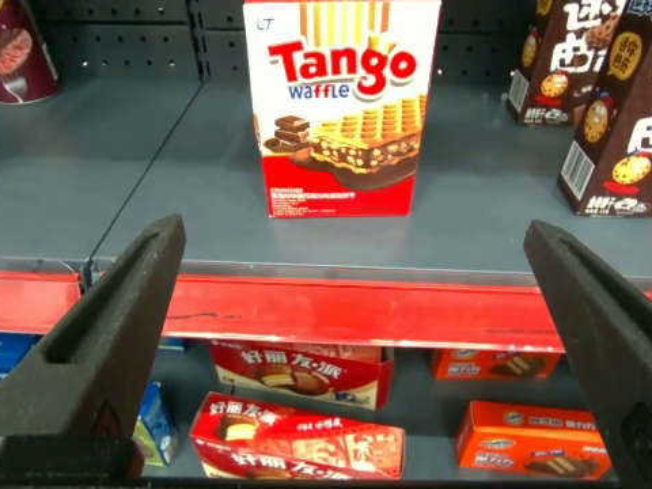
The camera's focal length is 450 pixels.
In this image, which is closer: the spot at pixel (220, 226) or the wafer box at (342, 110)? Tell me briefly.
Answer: The wafer box at (342, 110), I think.
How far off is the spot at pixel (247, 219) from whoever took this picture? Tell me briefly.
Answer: 287 mm, roughly.
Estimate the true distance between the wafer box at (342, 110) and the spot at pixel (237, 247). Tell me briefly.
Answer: roughly 100 mm
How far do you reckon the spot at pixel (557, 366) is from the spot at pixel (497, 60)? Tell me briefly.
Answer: Straight line: 439 mm.
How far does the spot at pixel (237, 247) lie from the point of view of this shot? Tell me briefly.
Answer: Approximately 264 mm.
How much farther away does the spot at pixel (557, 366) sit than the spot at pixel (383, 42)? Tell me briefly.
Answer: 411 mm.
